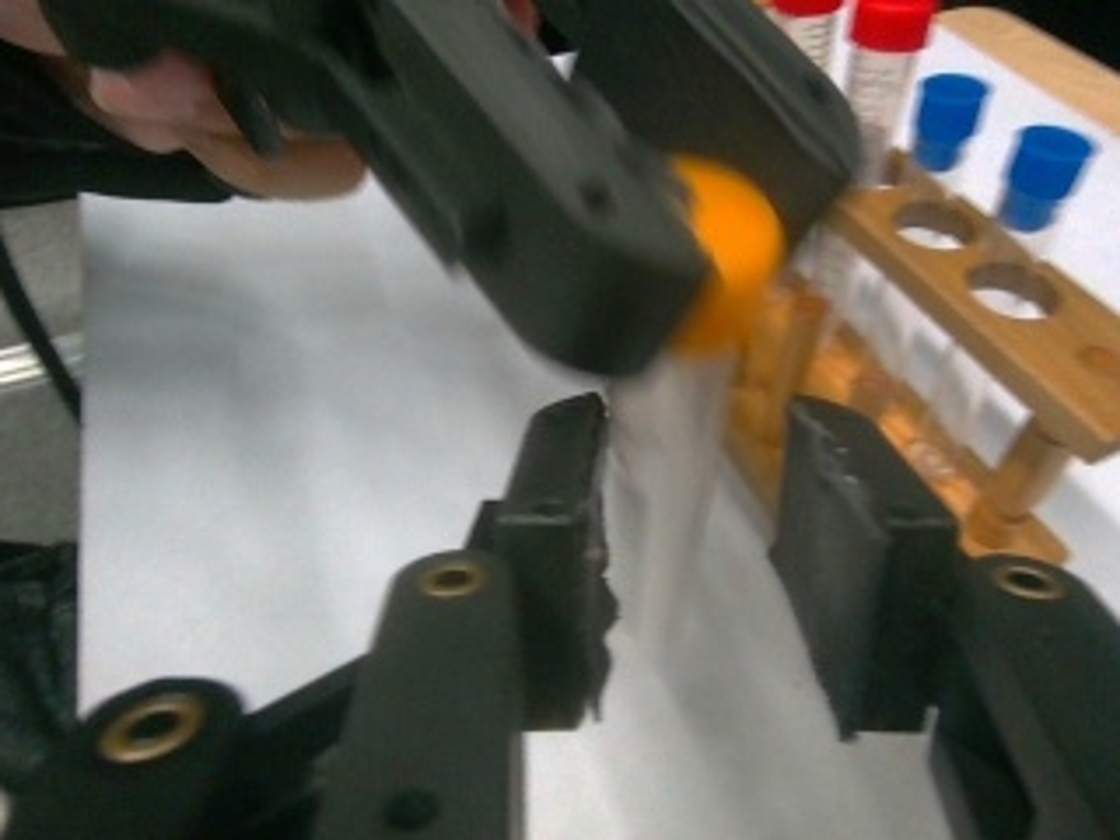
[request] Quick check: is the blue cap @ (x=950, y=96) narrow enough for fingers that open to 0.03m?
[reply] yep
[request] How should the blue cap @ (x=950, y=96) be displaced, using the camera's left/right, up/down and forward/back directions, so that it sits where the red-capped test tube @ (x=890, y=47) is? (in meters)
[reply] left by 0.010m, up by 0.018m, forward by 0.012m
